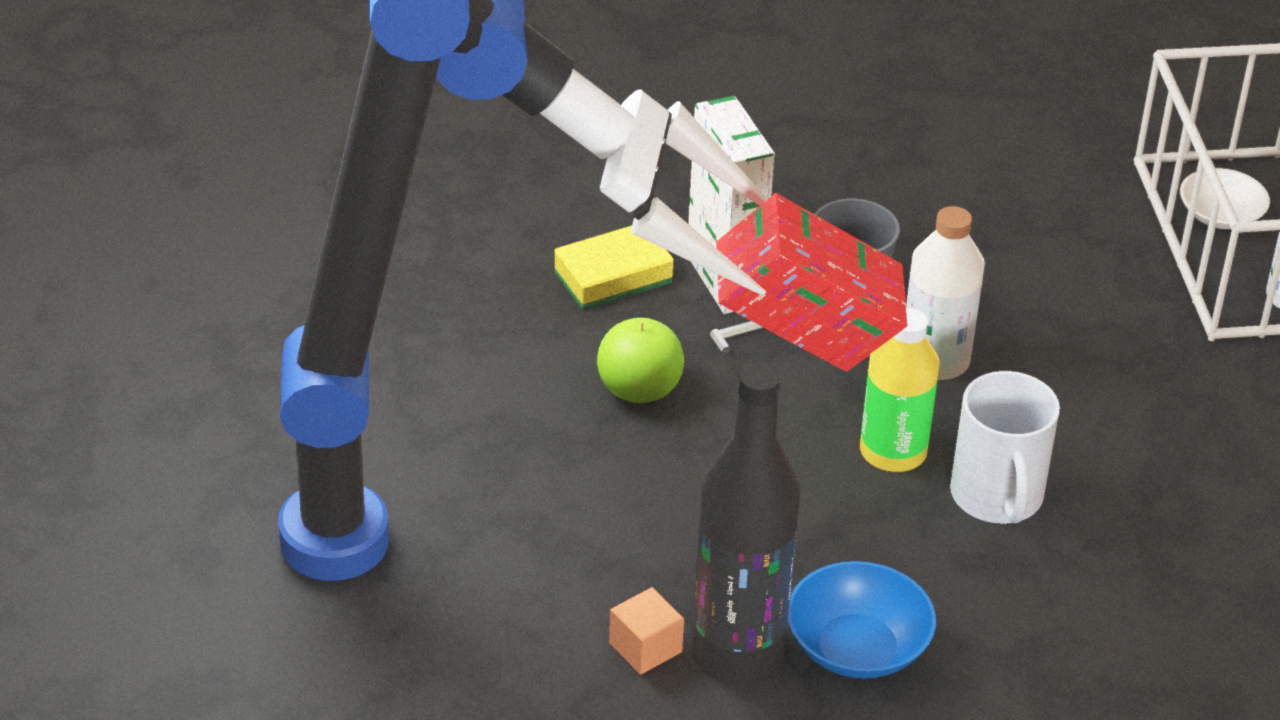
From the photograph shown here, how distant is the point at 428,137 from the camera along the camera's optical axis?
108.75 inches

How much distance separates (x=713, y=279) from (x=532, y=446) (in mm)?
263

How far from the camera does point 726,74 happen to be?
2.855m

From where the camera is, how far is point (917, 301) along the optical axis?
2475mm

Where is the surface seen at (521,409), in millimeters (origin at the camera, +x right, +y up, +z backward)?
(-105, -44, -2474)

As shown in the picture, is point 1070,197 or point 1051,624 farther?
point 1070,197

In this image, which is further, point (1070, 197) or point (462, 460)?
point (1070, 197)

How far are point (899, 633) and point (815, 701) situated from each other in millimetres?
100

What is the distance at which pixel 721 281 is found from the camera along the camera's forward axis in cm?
215.6

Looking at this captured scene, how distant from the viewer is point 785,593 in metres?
2.196

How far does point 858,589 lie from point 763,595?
0.151m

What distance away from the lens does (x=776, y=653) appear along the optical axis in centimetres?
223.7

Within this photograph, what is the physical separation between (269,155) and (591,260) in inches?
14.45

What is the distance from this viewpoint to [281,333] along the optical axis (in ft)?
8.332

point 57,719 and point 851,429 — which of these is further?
point 851,429

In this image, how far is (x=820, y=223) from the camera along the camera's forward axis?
2163mm

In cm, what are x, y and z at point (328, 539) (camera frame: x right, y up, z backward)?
(-25.6, -14.8, -230.0)
